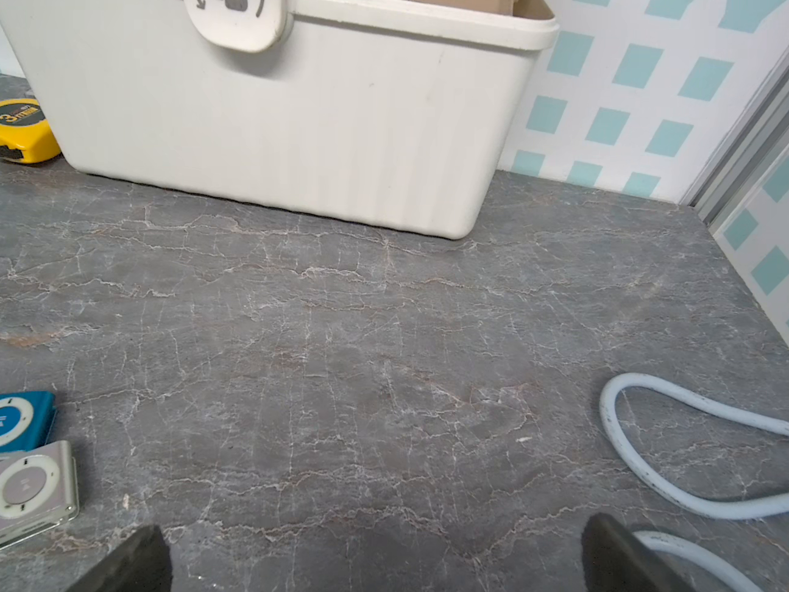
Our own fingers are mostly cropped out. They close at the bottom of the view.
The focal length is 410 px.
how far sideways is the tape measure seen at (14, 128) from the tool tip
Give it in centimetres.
left by 26.0 centimetres
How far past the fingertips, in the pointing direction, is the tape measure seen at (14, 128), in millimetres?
~260 millimetres
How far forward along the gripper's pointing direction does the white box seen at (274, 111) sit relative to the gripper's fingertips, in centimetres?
~21.0 centimetres
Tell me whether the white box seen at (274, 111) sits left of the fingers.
yes
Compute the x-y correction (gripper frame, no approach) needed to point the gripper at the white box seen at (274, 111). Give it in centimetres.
left by 5.9 centimetres / up by 8.5 centimetres
